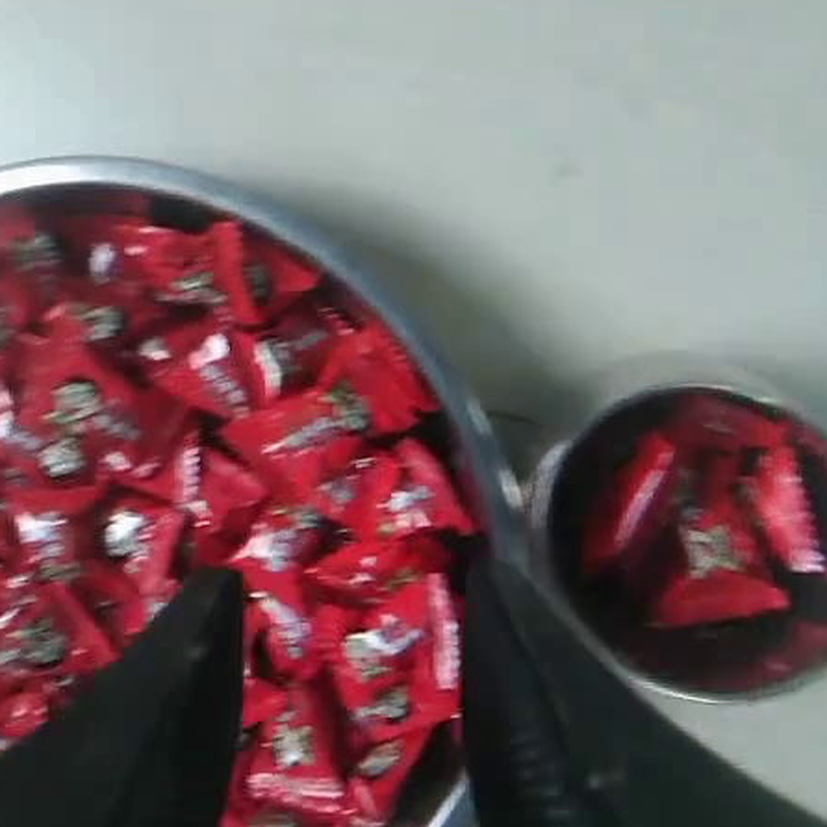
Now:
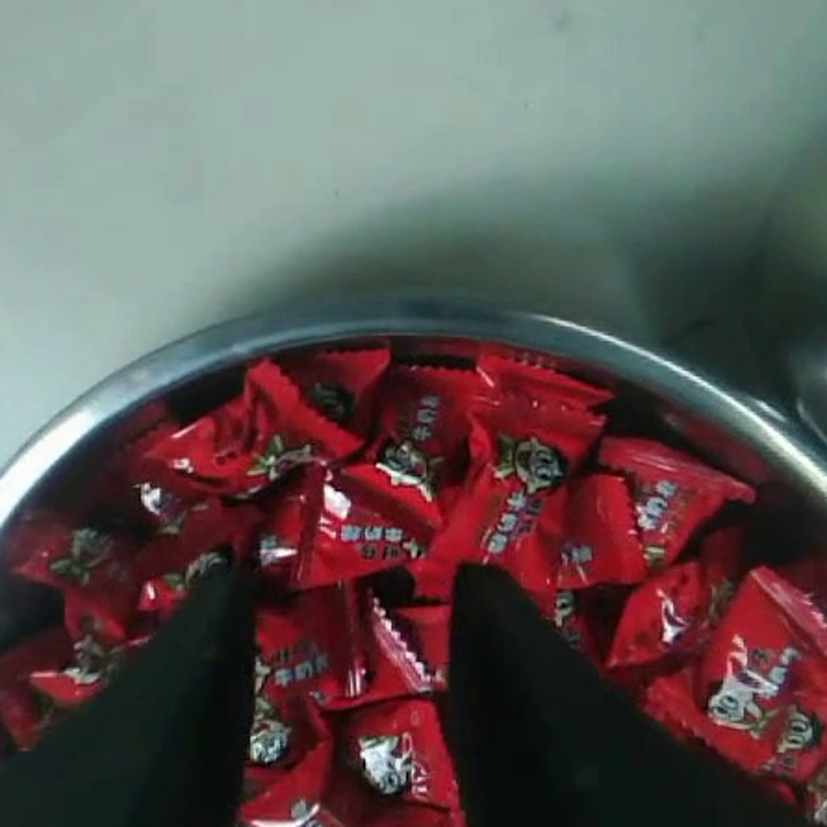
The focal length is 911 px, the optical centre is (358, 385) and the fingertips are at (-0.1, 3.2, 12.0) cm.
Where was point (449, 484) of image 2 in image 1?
[293, 388]
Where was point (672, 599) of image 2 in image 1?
[373, 558]
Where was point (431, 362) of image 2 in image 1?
[341, 313]
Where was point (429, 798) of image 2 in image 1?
[135, 577]
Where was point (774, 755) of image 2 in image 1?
[367, 709]
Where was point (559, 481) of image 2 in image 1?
[357, 431]
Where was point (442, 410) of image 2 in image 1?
[323, 343]
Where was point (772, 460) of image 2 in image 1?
[493, 521]
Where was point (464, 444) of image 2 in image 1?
[319, 368]
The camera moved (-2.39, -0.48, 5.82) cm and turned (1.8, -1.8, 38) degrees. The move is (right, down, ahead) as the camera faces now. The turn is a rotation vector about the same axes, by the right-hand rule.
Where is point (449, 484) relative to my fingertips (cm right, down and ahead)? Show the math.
In image 1: (293, 388)
Lens distortion: small
With the camera's turn undone = (293, 388) rotated by (-1.8, 1.8, -38) degrees = (344, 445)
Disparity in x = 344 − 449 = -105 px
Pixels from centre = 344 − 358 = -14 px
Depth = (focal length × move right − pixels from centre × move ahead) / disparity = (911 × (-2.39) − (-14) × 5.82) / (-105) = (-2177.29 − (-81.48)) / (-105) = -2095.81 / (-105) = 20.0 cm
Right of the camera = (x − centre x) × depth / focal length = (449 − 358) × 20.0 / 911 = 2.0 cm
Down from the camera = (y − centre y) × depth / focal length = (484 − 385) × 20.0 / 911 = 2.2 cm
From the fingertips = (right, down, depth) − fingertips = (2.0, 2.2, 20.0) − (-0.1, 3.2, 12.0) = (2.1, -1.0, 8.0) cm
Between the fingers? no
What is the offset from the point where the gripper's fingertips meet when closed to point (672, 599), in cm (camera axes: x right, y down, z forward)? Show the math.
In image 1: (373, 558)
Lens distortion: small
With the camera's turn undone = (373, 558) rotated by (-1.8, 1.8, -38) degrees = (513, 531)
Disparity in x = 513 − 672 = -159 px
Pixels from centre = 513 − 358 = 155 px
Depth = (focal length × move right − pixels from centre × move ahead) / disparity = (911 × (-2.39) − 155 × 5.82) / (-159) = (-2177.29 − 902.1) / (-159) = -3079.39 / (-159) = 19.4 cm
Right of the camera = (x − centre x) × depth / focal length = (672 − 358) × 19.4 / 911 = 6.7 cm
Down from the camera = (y − centre y) × depth / focal length = (599 − 385) × 19.4 / 911 = 4.6 cm
From the fingertips = (right, down, depth) − fingertips = (6.7, 4.6, 19.4) − (-0.1, 3.2, 12.0) = (6.8, 1.4, 7.4) cm
Between the fingers? no
